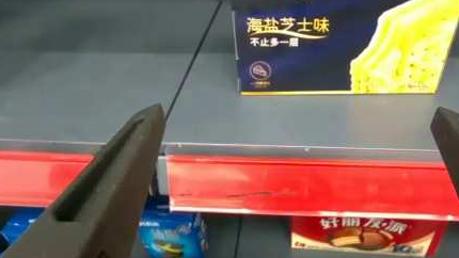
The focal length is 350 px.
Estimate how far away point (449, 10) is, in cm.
26.0
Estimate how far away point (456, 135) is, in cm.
11.1
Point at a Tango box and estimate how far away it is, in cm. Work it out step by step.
Location: (347, 11)
Edge pixels: (233, 21), (458, 19)
Size in the image = √((458 - 233)² + (21 - 19)²) = 225 px
Actual size ≈ 17.1 cm
Distance from the camera = focal length × actual size / size in the image = 350 × 17.1 / 225 = 26.6 cm
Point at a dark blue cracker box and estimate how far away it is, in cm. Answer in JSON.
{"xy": [172, 230], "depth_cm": 54.7}
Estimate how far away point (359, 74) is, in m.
0.287
